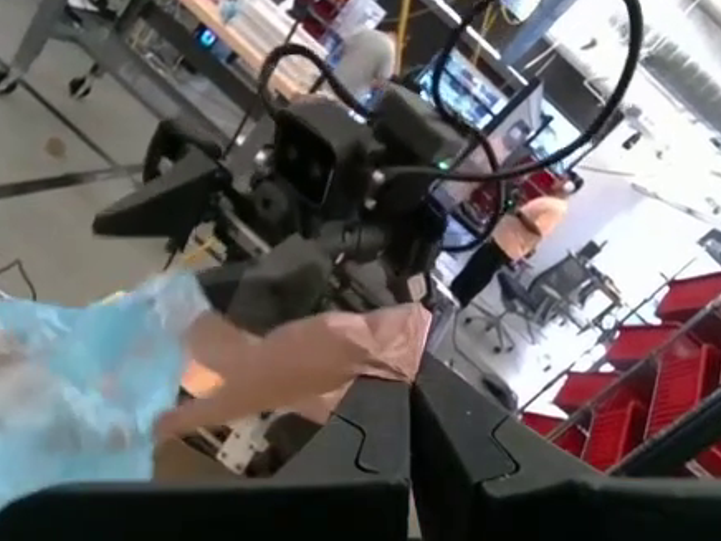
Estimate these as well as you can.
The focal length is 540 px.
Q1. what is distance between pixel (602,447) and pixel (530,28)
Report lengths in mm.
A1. They're about 3500 mm apart.

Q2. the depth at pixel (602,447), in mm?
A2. Estimated at 2324 mm.

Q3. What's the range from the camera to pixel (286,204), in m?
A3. About 0.321 m from the camera.

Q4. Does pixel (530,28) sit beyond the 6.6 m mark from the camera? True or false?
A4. False.

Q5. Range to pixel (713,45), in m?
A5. 3.829 m.

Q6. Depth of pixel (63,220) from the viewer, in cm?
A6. It's about 239.0 cm away.

